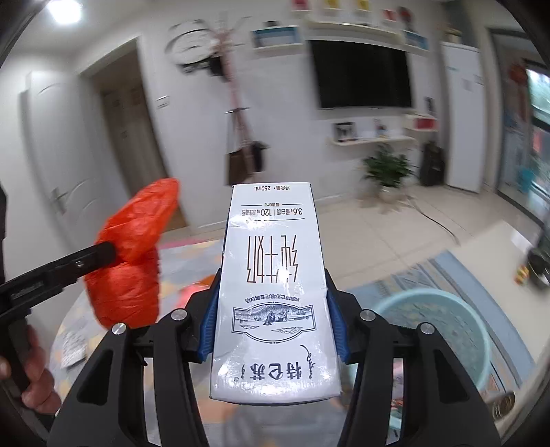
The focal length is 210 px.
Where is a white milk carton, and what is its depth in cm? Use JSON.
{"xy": [273, 292], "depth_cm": 9.9}
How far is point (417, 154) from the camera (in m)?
1.831
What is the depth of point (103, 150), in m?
1.591
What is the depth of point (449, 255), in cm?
64.2
